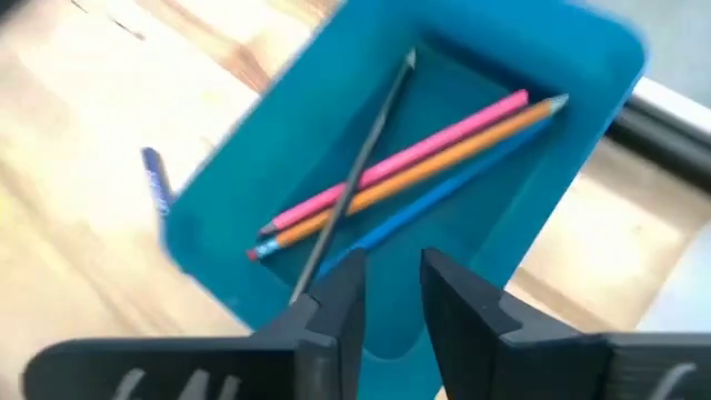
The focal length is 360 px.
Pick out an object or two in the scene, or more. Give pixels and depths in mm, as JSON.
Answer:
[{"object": "dark thin pencil", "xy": [364, 153], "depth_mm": 193}, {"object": "orange pencil", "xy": [441, 158], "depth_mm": 179}, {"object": "blue stick", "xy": [424, 201], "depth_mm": 191}, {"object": "pink pencil", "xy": [418, 151], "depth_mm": 184}, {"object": "blue pen", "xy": [156, 177], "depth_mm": 217}]

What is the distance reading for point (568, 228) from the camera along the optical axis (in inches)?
7.22

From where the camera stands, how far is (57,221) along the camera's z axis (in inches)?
8.71

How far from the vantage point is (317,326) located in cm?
6.1

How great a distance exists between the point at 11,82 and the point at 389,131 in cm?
27.6

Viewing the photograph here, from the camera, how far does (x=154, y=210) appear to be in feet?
0.706

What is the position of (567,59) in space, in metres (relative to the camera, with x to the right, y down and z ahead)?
(0.096, -0.066, 0.167)

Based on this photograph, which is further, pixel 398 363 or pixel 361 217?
pixel 361 217

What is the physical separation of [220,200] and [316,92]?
7.2 centimetres

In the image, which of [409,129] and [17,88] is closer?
[409,129]

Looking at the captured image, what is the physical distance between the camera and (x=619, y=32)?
0.143 m

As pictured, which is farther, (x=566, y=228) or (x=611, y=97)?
(x=566, y=228)

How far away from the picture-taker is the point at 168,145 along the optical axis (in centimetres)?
22.6

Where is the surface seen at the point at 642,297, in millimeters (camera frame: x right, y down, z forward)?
(134, 46, 171)

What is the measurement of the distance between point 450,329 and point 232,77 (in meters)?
0.217

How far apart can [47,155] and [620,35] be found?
32.8 centimetres

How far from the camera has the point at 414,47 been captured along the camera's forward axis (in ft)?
0.717

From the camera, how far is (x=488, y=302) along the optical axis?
0.231 ft
